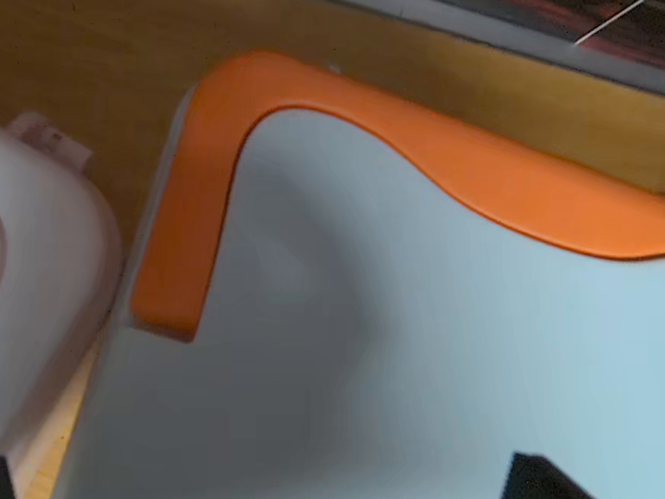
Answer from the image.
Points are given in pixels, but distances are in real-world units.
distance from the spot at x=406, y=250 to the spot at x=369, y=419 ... 1.6 inches
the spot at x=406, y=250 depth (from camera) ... 5.4 inches
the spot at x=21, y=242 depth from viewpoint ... 4.2 inches
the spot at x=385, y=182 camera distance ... 5.5 inches
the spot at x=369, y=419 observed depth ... 5.0 inches
